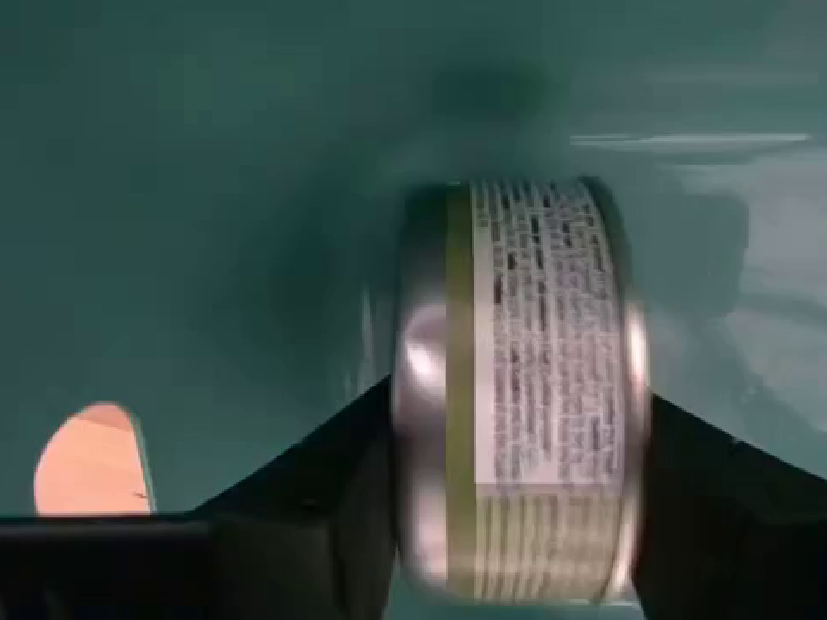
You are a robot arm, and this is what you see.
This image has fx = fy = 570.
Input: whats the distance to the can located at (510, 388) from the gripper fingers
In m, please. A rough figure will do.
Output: 0.04m
